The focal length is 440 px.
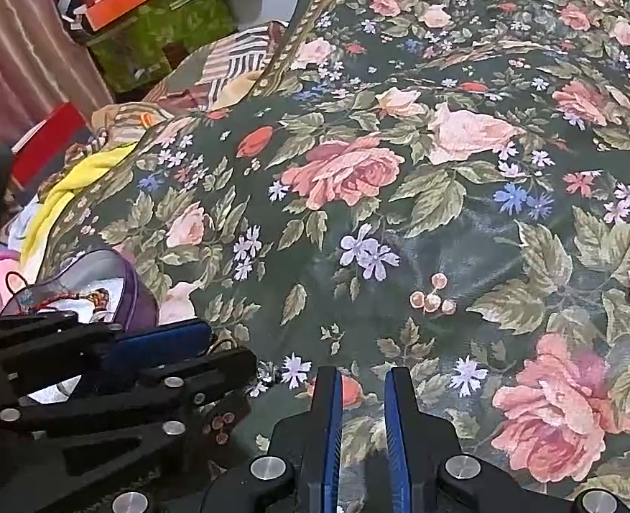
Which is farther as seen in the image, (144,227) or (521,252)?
(144,227)

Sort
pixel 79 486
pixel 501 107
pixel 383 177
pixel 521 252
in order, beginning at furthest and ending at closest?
pixel 501 107
pixel 383 177
pixel 521 252
pixel 79 486

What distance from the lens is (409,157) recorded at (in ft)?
0.75

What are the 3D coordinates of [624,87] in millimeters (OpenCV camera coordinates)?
(316, -181, 355)

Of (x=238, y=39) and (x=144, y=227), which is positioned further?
(x=238, y=39)

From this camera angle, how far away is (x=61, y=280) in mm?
234

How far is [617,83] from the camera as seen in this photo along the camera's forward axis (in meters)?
0.35

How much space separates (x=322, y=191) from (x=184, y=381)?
0.12 meters

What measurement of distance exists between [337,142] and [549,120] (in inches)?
5.30

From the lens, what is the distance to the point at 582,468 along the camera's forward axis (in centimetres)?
11.4

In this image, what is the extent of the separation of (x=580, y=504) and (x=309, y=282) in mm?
157

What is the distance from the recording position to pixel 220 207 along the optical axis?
0.26 m

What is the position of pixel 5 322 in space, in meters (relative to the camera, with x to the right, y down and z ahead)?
(-0.145, 0.029, 0.169)

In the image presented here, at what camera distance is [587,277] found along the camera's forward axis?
6.00 inches

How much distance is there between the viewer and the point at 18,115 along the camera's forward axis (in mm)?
1436

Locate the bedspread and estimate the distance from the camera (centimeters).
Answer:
(513, 228), 17.5 centimeters

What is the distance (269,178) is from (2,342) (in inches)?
6.45

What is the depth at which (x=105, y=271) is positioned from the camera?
233mm

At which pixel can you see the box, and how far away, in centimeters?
[110,279], 23.1 centimeters
